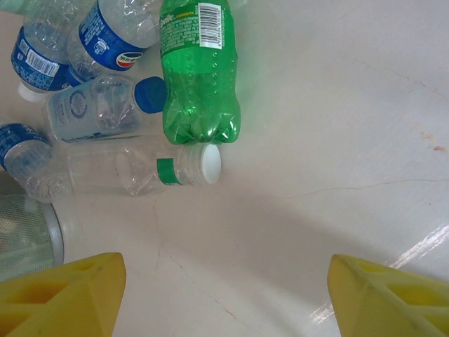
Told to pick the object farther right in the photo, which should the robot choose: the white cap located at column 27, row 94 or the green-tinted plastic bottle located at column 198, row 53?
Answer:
the green-tinted plastic bottle
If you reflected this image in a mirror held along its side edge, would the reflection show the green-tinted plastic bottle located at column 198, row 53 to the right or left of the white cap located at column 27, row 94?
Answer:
left
